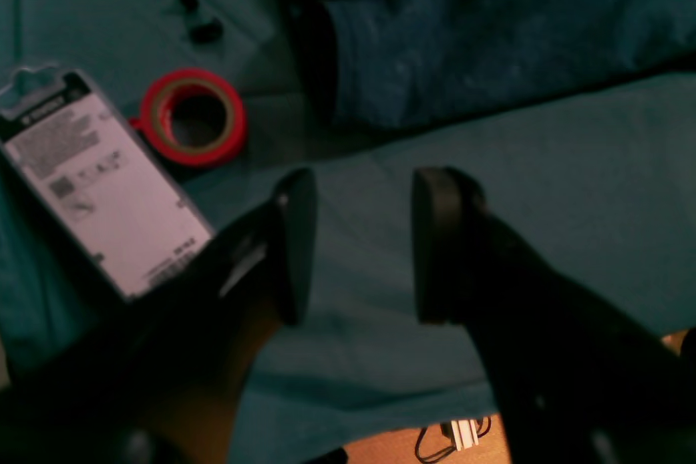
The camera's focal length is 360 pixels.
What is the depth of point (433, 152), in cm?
20.7
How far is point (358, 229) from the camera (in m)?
0.20
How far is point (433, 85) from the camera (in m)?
0.19
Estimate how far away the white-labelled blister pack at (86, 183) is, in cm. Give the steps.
Real span ≈ 4.8 cm
Opposite edges: (51, 212), (140, 140)
Apparent span = sqrt((140 - 51)^2 + (212 - 140)^2) = 114 px
Distance from the camera = focal length * real span / apparent span = 360 * 4.8 / 114 = 15.2 cm
